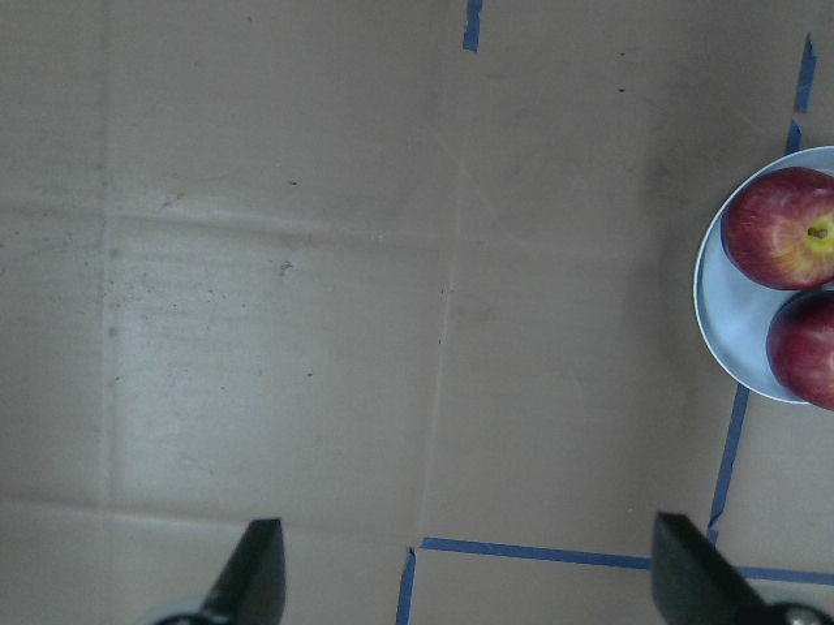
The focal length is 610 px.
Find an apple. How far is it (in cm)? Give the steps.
Position in the image: (777, 224)
Edge pixels: (777, 171), (777, 288)
Apparent span = 288 - 171 = 117 px
Actual span: about 7.5 cm
Depth = focal length * actual span / apparent span = 610 * 7.5 / 117 = 39.1 cm
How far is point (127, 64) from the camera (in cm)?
41.9
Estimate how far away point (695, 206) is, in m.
0.437
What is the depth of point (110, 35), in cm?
41.6
